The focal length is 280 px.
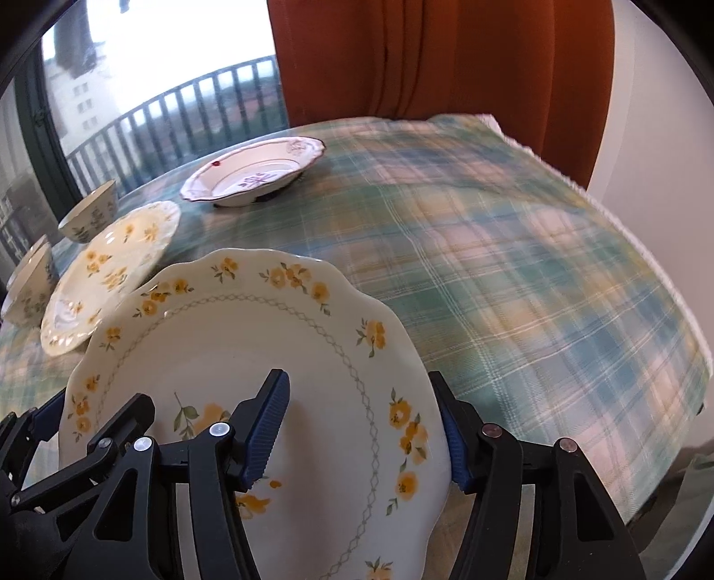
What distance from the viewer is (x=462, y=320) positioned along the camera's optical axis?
0.155m

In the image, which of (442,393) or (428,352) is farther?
(428,352)

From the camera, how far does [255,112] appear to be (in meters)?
1.452

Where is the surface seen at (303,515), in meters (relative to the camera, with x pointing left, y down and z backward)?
(0.022, 0.091, -0.092)

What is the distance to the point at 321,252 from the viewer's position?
0.200 meters

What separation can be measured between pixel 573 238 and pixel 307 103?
0.466 metres

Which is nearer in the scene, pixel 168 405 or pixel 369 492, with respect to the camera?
pixel 369 492

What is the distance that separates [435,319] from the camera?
6.18 inches

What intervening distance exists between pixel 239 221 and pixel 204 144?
1.938m

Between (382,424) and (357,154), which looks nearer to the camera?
(382,424)

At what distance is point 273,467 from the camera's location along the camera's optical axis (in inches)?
4.12

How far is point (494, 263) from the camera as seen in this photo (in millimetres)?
183

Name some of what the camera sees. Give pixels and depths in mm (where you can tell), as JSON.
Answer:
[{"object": "round yellow-flowered plate", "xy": [111, 267]}, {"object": "shallow red-flowered dish", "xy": [254, 174], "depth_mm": 303}, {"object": "scalloped cream plate", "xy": [250, 338], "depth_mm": 140}, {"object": "plaid tablecloth", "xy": [512, 267], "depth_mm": 180}]

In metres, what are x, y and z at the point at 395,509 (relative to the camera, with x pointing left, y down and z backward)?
(-0.014, 0.071, -0.076)

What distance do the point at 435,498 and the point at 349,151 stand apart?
0.379m

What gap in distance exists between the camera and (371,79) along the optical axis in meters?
0.347

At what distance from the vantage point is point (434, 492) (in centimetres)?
7.1

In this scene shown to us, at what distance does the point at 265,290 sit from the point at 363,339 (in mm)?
63
